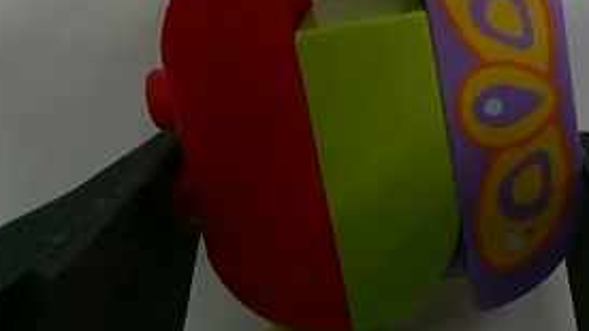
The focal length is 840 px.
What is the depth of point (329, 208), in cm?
12.2
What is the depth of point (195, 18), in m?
0.117
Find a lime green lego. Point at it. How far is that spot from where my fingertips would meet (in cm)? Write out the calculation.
Where the fingertips would meet: at (382, 150), depth: about 14.9 cm
Lime green lego: at (365, 56), depth: about 11.7 cm
Ahead = object depth - fingertip depth = 11.7 - 14.9 = -3.2 cm
Right of the fingertips: about -0.1 cm
Down from the fingertips: about -1.7 cm
Total distance = sqrt(ahead^2 + right^2 + down^2) = sqrt((-3.2)^2 + (-0.1)^2 + (-1.7)^2) = 3.6 cm
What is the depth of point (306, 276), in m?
0.125
